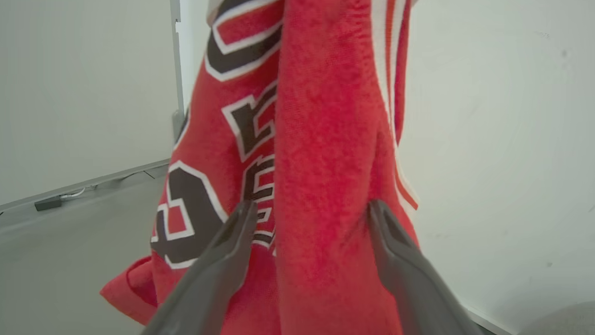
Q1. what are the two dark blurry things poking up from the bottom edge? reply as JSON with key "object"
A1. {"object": "gripper fingers"}

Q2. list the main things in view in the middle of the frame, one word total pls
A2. Cloth

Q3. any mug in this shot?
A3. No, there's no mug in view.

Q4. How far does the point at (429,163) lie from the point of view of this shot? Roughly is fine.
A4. Roughly 22 inches from the viewpoint.

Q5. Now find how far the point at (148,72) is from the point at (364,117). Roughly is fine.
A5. They're about 35 inches apart.

